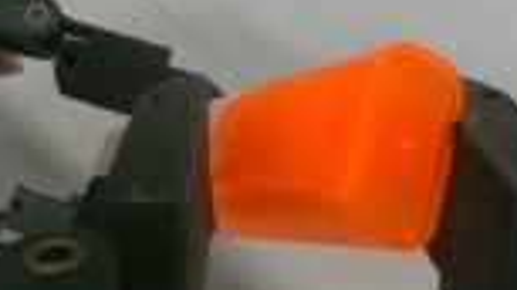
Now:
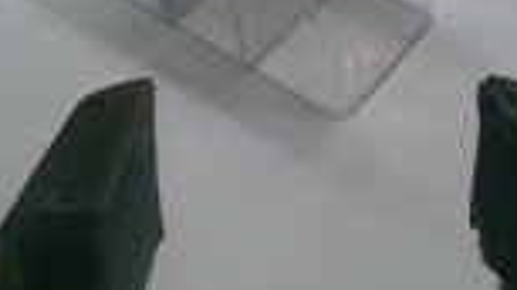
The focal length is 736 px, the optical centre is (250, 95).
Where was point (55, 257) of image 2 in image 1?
on the gripper
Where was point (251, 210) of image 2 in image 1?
out of view
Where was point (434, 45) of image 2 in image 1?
out of view
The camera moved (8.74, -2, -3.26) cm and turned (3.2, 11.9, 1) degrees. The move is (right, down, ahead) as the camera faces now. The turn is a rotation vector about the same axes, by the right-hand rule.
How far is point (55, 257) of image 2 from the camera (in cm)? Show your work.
Same point in image 1: it moves with the camera, so can't triangulate
Estimated depth ≈ 7.4 cm
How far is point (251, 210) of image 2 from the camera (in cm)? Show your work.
Same point in image 1: out of view, so can't triangulate
Estimated depth ≈ 23.2 cm
